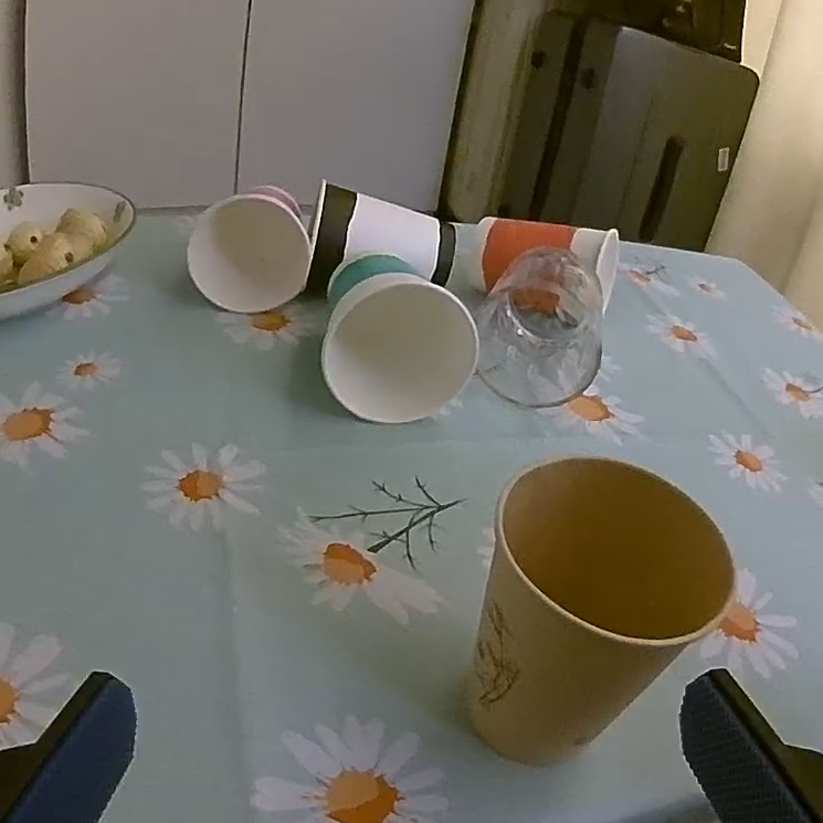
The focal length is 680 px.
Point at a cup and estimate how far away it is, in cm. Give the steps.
Location: (399, 346)
Endpoints: (326, 331), (477, 350)
Size in pixels = √((477 − 326)² + (350 − 331)²) = 152 px
Real size ≈ 7.4 cm
Depth = focal length × real size ÷ size in pixels = 680 × 7.4 ÷ 152 = 33.1 cm
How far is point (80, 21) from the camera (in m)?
1.067
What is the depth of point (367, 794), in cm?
19.9
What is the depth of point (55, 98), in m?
1.169
